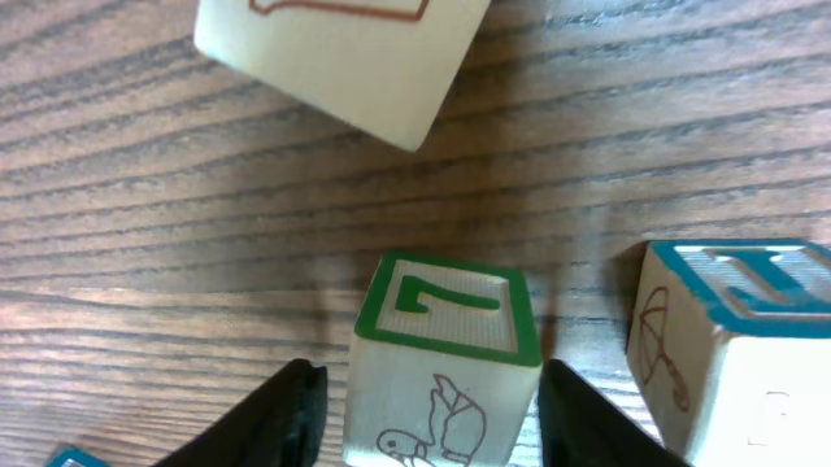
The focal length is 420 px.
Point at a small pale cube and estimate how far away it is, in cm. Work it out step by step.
Position in the image: (446, 358)
Endpoints: (349, 357), (541, 370)
Size in the image = sqrt((541 - 349)**2 + (370 - 357)**2) = 192 px
Physical size ~ 3.0 cm
Depth = focal length * physical size / size in the image = 420 * 3.0 / 192 = 6.6 cm
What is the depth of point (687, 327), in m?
0.066
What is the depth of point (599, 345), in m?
0.095
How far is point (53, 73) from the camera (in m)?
0.085
